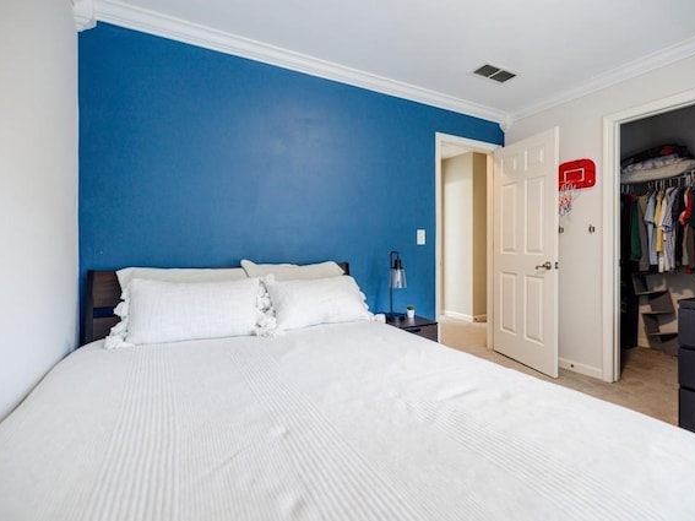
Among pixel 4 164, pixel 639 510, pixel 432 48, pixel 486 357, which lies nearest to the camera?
pixel 639 510

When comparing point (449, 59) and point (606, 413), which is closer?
point (606, 413)

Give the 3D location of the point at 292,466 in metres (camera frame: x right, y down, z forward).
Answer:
(-0.11, 0.41, 0.68)

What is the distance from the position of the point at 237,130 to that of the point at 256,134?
13cm

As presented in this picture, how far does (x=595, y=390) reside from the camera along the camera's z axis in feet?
8.53

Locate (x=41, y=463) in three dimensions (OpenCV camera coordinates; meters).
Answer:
(-0.61, 0.40, 0.68)

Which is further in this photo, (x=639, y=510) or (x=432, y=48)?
(x=432, y=48)

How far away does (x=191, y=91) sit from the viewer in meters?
2.15

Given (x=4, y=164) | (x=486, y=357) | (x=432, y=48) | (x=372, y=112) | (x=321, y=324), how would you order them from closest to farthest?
(x=4, y=164)
(x=321, y=324)
(x=432, y=48)
(x=372, y=112)
(x=486, y=357)

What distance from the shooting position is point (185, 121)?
2131 mm

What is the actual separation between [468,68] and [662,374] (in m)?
3.02

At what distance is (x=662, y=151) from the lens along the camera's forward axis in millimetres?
3390

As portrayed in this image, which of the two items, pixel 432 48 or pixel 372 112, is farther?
pixel 372 112

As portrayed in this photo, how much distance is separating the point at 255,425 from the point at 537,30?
2631 millimetres

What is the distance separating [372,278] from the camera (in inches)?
109

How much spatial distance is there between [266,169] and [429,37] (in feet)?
4.47

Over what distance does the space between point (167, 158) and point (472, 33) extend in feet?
6.73

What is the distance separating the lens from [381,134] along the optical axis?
2.82 meters

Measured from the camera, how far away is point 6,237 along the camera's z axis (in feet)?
3.55

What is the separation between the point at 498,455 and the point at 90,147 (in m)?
2.37

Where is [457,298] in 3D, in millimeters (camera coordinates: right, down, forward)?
(1673, 576, 5161)

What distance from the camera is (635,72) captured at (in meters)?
2.55

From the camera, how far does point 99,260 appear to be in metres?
1.94
